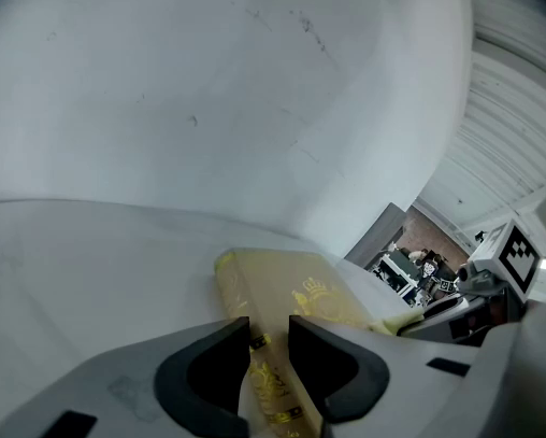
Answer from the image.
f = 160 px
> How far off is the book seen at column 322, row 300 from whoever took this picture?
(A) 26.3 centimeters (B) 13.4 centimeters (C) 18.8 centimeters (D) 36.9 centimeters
B
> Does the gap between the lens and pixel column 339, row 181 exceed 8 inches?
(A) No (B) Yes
B
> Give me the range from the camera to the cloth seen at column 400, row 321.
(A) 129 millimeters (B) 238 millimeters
A
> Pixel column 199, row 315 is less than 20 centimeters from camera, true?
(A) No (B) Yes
B
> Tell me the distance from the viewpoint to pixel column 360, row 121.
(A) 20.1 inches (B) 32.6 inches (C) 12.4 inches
C
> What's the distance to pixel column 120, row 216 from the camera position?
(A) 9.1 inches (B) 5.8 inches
B
